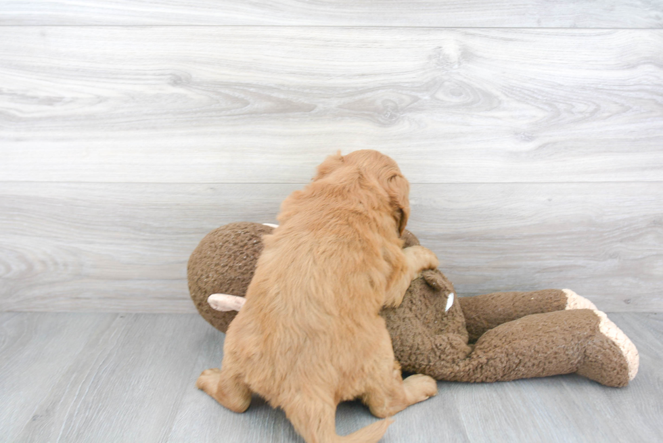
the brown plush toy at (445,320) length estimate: 52.0 cm
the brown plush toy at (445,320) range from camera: 72.0 cm
